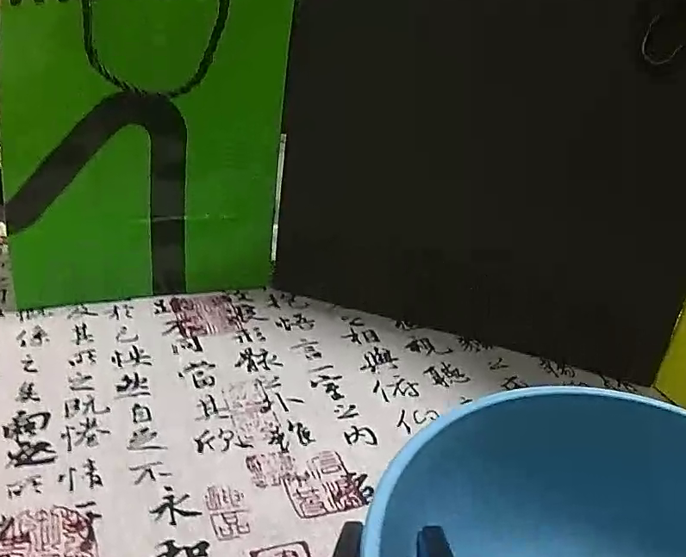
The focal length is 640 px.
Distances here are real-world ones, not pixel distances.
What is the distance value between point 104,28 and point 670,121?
321 millimetres

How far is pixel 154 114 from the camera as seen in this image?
14.62 inches

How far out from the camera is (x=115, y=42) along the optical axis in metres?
0.343

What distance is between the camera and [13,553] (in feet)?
0.714

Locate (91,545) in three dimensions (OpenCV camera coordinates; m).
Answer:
(-0.103, 0.103, 0.228)

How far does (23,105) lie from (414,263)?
262 mm

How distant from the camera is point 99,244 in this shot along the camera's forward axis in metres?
0.393

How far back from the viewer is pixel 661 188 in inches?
13.21

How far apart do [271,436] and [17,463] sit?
125 millimetres

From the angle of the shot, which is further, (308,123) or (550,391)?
(308,123)

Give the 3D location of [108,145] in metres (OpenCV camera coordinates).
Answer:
(-0.142, -0.084, 0.369)

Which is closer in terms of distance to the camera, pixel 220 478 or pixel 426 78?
pixel 220 478

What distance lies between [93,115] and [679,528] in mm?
363

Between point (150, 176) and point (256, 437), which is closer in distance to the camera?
point (256, 437)

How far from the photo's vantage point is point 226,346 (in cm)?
37.4

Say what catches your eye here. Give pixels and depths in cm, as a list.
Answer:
- green paper bag (144, 84): 36.0 cm
- black paper bag (514, 93): 34.7 cm
- light blue bowl (626, 523): 18.7 cm

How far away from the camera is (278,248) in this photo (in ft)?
1.421

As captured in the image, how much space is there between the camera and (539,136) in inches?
13.80
